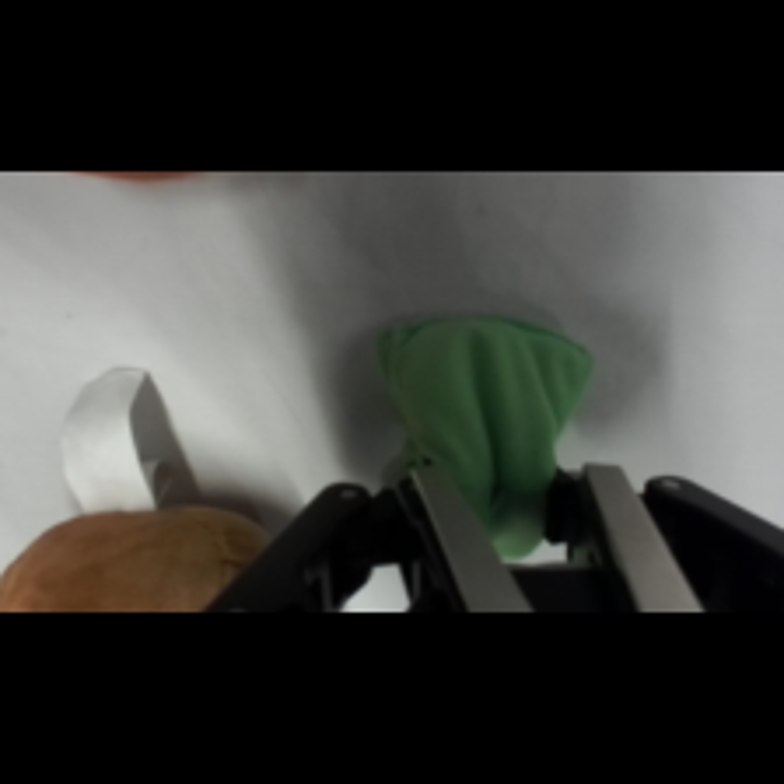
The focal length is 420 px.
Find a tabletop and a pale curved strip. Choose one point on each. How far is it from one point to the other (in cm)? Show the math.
Tabletop: pixel (264, 281), depth ≈ 14.6 cm
Pale curved strip: pixel (117, 439), depth ≈ 14.1 cm
Difference in the image plane ≈ 7.2 cm
Depth difference = 14.6 − 14.1 = 0.5 cm
Total distance = √(difference in the image plane² + depth difference²) = √(7.2² + 0.5²) = 7.2 cm
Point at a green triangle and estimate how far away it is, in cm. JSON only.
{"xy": [491, 421], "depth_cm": 12.8}
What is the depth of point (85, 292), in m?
0.147
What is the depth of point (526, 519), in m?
0.128
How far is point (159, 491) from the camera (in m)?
0.152
